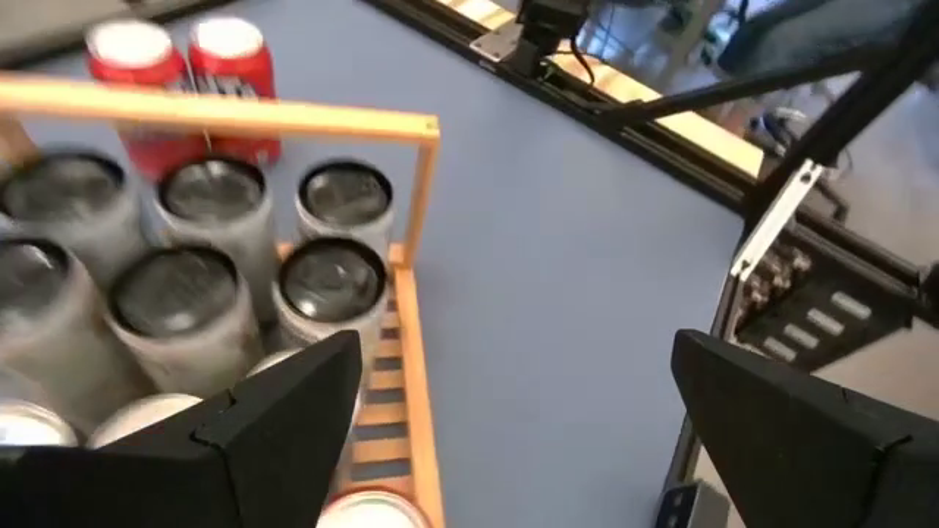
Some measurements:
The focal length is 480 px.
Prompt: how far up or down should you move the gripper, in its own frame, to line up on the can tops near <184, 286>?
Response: In the gripper's own frame, the vertical correction needed to align with the can tops near <184, 286> is 2.6 centimetres down.

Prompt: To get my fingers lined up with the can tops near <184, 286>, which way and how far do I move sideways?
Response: Measured sideways from the fingers, the position of the can tops near <184, 286> is 14.4 centimetres to the left.

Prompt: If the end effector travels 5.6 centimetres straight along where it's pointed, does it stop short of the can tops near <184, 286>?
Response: Yep

